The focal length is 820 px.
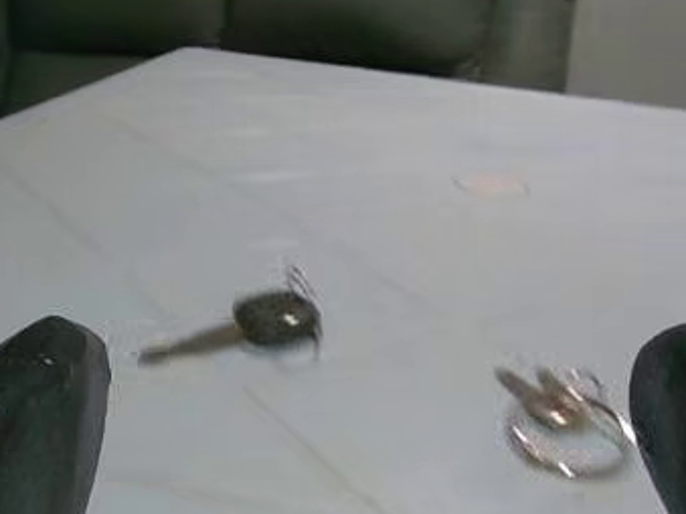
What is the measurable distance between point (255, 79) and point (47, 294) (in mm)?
550

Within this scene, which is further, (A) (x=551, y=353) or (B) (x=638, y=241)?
(B) (x=638, y=241)

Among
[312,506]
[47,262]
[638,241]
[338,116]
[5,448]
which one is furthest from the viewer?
[338,116]

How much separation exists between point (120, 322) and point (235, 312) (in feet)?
0.17

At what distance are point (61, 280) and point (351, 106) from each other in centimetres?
49.5

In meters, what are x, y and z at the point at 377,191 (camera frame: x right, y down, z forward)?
(0.022, -0.043, 0.550)

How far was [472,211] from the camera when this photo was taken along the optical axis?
1.732 ft

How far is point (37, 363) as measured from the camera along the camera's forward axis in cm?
8.2

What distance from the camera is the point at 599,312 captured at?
39.8 centimetres

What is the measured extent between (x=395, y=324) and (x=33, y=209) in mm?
240

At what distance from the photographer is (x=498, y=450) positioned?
0.29 m

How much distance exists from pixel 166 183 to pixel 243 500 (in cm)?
31.9

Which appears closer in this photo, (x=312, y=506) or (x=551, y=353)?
(x=312, y=506)

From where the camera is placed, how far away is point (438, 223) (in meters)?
0.50

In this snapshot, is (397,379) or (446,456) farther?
(397,379)

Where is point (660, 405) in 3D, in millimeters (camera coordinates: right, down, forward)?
(37, 18, 98)

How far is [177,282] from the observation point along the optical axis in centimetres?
39.8

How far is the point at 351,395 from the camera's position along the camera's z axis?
31.4 cm

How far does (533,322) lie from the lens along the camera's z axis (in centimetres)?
38.0

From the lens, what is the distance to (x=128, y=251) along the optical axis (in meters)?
0.43

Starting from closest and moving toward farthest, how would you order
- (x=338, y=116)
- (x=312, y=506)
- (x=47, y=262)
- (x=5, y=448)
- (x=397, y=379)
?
(x=5, y=448)
(x=312, y=506)
(x=397, y=379)
(x=47, y=262)
(x=338, y=116)

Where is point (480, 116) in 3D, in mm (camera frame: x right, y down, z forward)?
(136, -140, 846)

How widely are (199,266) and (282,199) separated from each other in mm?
119
